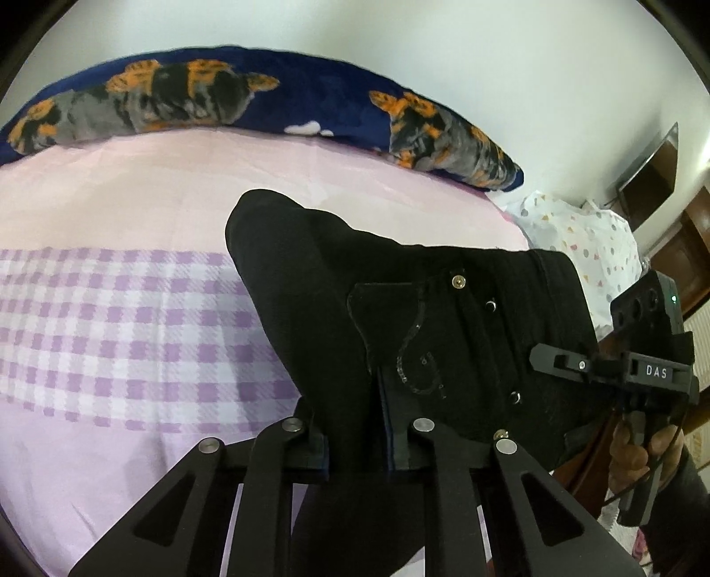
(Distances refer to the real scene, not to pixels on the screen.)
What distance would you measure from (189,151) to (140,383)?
10.54 inches

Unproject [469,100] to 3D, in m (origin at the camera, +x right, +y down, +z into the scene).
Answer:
(0.255, -0.449, 0.456)

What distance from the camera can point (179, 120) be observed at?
242 millimetres

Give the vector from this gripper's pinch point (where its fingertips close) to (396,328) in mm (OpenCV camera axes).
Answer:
(23, -19, 24)

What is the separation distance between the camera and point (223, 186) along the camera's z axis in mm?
245

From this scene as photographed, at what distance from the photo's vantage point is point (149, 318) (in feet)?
0.499

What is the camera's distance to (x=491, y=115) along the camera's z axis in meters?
0.495

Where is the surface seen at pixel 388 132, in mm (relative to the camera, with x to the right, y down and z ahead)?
(52, -263, 371)

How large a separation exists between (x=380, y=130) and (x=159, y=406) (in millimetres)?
435

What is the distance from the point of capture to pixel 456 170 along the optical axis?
47.7cm

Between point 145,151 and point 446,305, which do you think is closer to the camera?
point 446,305

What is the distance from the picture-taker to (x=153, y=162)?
216 millimetres

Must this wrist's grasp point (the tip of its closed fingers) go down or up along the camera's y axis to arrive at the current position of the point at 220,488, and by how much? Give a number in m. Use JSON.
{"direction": "down", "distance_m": 0.017}

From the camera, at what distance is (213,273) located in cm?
19.3

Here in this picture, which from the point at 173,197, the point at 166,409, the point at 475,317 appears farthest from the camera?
the point at 173,197

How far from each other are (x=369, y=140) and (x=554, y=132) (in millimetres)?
658

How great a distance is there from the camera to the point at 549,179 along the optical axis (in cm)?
74.1

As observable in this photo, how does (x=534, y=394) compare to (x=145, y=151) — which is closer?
(x=534, y=394)

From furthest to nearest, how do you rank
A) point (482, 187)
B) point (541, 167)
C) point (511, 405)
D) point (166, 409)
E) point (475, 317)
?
1. point (541, 167)
2. point (482, 187)
3. point (475, 317)
4. point (511, 405)
5. point (166, 409)

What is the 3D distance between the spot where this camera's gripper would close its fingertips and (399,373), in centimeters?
2.8

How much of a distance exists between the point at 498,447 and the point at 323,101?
401 millimetres

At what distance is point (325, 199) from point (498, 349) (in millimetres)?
241

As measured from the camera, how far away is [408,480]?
66mm

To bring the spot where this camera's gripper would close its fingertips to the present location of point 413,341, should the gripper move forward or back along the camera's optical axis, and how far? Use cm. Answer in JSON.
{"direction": "forward", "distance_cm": 2.5}

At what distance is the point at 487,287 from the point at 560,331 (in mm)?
79

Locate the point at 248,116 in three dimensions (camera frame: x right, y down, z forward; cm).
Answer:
(-14.3, -24.4, 28.2)
